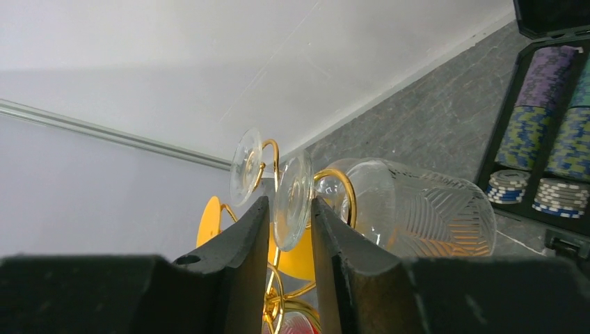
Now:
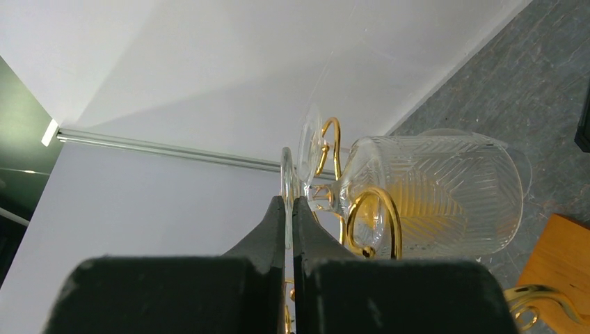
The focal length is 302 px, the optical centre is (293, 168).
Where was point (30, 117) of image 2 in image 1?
out of view
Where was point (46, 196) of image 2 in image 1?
out of view
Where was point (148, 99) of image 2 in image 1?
[37, 59]
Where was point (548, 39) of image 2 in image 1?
[458, 97]
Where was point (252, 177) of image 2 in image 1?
[163, 164]
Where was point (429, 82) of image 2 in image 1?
[356, 104]
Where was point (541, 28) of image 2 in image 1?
[454, 86]
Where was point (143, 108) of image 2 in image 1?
[28, 67]
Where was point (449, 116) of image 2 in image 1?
[370, 141]
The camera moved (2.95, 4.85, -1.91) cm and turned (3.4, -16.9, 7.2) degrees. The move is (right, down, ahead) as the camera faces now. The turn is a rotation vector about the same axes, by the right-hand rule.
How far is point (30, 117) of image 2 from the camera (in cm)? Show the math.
In image 1: out of view, so can't triangulate
Depth by eye ≈ 169.5 cm
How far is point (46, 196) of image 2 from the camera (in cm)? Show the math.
In image 1: out of view, so can't triangulate
Depth by eye ≈ 85.4 cm
